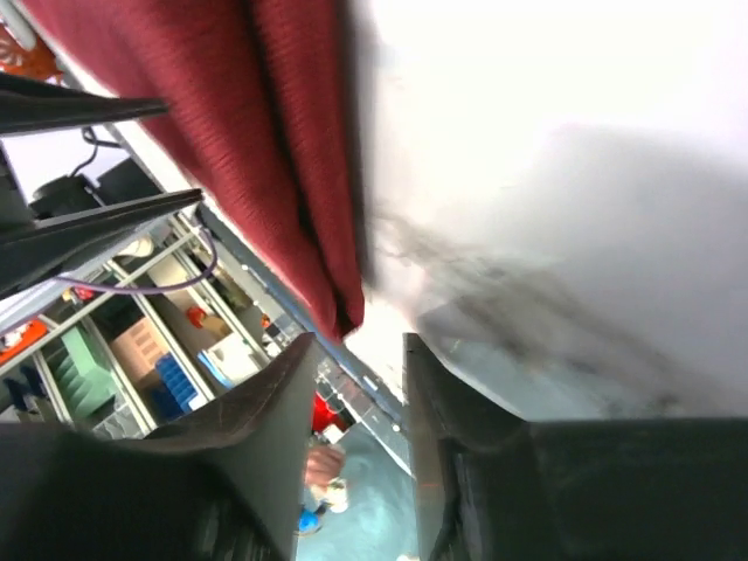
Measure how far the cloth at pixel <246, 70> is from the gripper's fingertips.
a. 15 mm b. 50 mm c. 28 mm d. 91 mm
d. 91 mm
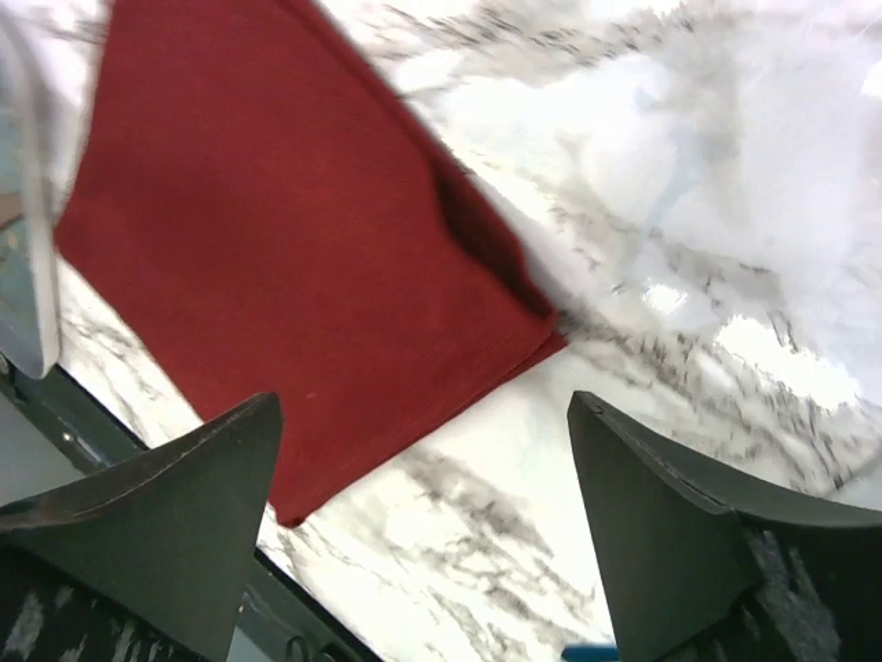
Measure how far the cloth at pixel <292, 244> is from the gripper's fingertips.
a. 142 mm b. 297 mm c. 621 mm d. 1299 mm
a. 142 mm
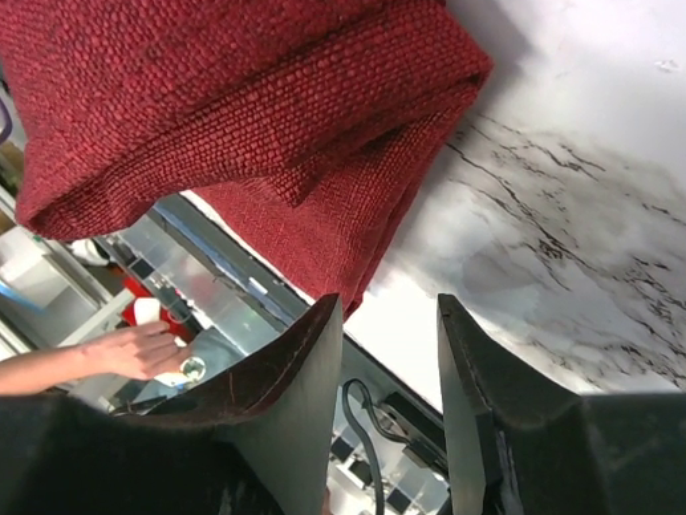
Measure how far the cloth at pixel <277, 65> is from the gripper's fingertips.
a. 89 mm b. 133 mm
a. 89 mm
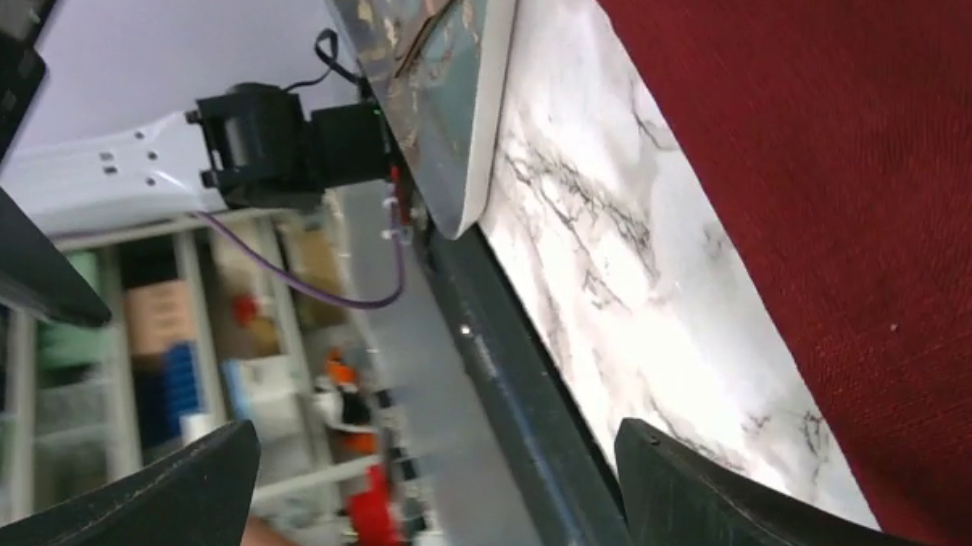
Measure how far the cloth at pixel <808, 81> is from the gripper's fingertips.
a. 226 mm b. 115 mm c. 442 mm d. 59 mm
b. 115 mm
